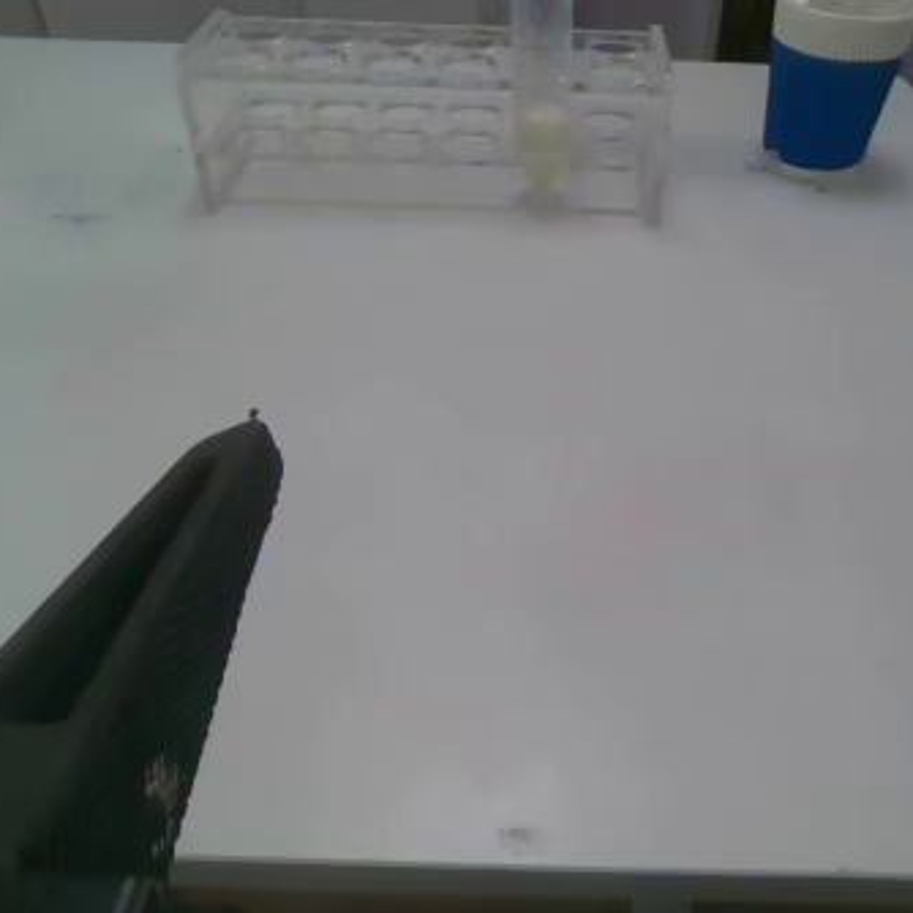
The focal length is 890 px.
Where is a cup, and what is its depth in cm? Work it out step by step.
Location: (840, 39)
Endpoints: (769, 81), (888, 92)
Apparent span = sqrt((888 - 769)^2 + (92 - 81)^2) = 120 px
True span: about 6.3 cm
Distance = focal length * true span / apparent span = 890 * 6.3 / 120 = 46.7 cm
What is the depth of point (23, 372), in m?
0.361
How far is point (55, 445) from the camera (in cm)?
33.0
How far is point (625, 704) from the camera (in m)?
0.258
